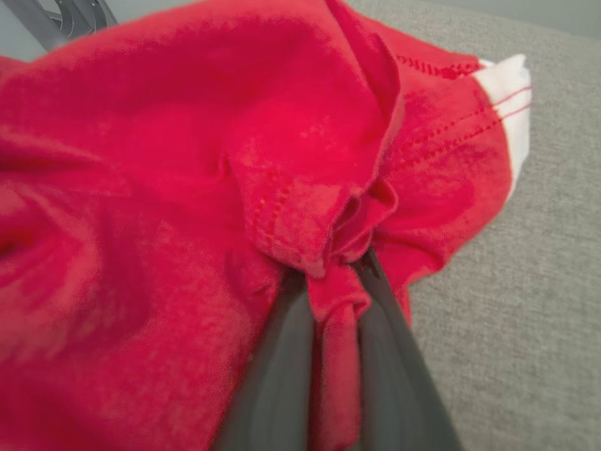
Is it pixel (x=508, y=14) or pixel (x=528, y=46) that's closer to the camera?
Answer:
pixel (x=528, y=46)
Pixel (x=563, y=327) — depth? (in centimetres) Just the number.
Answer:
7.7
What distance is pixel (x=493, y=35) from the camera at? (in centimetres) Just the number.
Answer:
13.5
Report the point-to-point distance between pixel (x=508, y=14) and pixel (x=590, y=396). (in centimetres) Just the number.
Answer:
19.2
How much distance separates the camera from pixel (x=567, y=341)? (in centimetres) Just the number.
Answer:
7.6
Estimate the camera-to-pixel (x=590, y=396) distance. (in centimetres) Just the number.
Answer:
7.0
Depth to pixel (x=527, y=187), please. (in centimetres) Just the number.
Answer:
9.6
